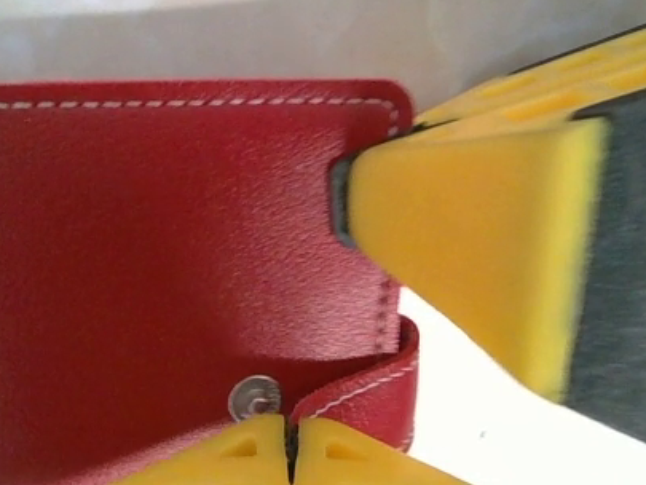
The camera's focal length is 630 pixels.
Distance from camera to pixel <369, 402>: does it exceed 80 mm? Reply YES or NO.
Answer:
YES
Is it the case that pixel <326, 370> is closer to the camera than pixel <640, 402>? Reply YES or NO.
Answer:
NO
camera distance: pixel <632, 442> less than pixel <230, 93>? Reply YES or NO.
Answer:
NO
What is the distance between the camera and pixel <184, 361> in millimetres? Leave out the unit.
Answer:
100
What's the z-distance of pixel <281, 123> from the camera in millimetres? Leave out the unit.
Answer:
93
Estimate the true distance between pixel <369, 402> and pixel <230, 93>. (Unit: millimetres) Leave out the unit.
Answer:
56
